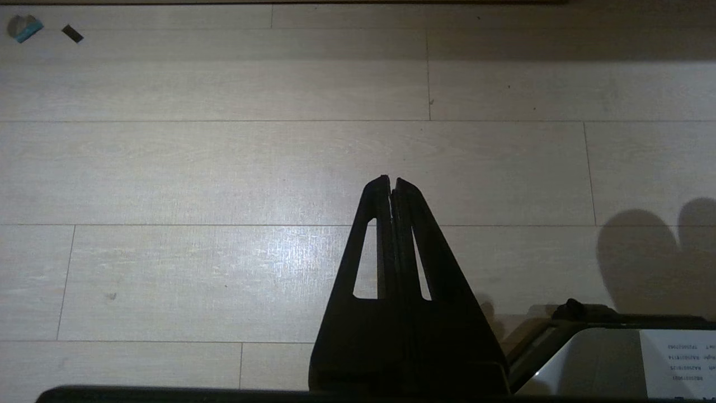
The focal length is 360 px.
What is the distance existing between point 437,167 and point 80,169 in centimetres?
65.6

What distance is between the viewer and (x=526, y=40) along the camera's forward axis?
703 mm

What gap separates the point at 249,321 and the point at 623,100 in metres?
0.788

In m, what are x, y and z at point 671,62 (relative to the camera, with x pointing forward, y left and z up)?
(0.690, -0.597, 0.270)

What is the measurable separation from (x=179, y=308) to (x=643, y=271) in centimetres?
79.5

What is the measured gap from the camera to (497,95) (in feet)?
2.242

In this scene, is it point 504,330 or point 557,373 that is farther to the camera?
point 504,330

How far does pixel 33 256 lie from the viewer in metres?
0.636

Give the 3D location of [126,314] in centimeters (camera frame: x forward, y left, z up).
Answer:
(61.2, 39.5, -18.9)

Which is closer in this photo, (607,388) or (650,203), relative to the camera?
(607,388)

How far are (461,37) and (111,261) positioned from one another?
767mm

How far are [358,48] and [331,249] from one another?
39.0 cm

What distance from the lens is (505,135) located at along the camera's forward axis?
2.194ft

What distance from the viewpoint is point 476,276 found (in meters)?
0.618

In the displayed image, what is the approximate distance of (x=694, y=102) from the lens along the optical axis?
67.4 centimetres

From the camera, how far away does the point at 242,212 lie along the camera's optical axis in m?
0.644

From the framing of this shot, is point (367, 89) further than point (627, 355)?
Yes

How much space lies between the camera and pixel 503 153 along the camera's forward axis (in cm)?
66.2

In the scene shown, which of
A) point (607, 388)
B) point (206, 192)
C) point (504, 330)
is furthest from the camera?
point (206, 192)

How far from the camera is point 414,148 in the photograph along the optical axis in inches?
26.21

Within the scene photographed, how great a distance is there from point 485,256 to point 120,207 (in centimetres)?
65.5

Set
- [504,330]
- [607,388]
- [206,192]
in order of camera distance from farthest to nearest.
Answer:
[206,192]
[504,330]
[607,388]

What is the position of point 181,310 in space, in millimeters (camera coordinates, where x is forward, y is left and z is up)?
(611, 300, -181)
